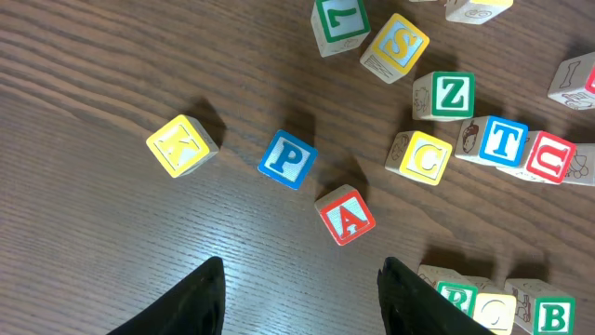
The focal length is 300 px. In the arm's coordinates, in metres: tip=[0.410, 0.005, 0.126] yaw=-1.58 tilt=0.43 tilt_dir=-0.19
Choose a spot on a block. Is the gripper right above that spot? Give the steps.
Block: at (182, 147)
Going straight down, the gripper lands at: (283, 206)
Gap right in the picture ≈ -0.065 m
Gap up in the picture ≈ 0.042 m
Picture right, in the arm's axes = (cos(yaw), sin(yaw)) = (cos(-1.58), sin(-1.58)) = (-0.009, -1.000)
Picture up, in the arm's axes = (-sin(yaw), cos(yaw)) = (1.000, -0.009)
Move = gap right · picture right + gap up · picture up = -0.065 · (-0.009, -1.000) + 0.042 · (1.000, -0.009) = (0.043, 0.065) m
New position = tip + move = (0.410, 0.005) + (0.043, 0.065) = (0.453, 0.070) m
Length of the move = √(0.043² + 0.065²) = 0.078 m
Lined up (within 0.02 m)? 0.078 ≥ 0.02, so no
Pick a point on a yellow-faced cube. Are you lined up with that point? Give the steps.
Yellow-faced cube: at (420, 153)
Going straight down, the gripper lands at: (283, 206)
Gap right in the picture ≈ 0.091 m
Gap up in the picture ≈ 0.041 m
Picture right, in the arm's axes = (cos(yaw), sin(yaw)) = (cos(-1.58), sin(-1.58)) = (-0.009, -1.000)
Picture up, in the arm's axes = (-sin(yaw), cos(yaw)) = (1.000, -0.009)
Move = gap right · picture right + gap up · picture up = 0.091 · (-0.009, -1.000) + 0.041 · (1.000, -0.009) = (0.040, -0.091) m
New position = tip + move = (0.410, 0.005) + (0.040, -0.091) = (0.450, -0.086) m
Length of the move = √(0.040² + (-0.091)²) = 0.099 m
Lined up (within 0.02 m)? 0.099 ≥ 0.02, so no
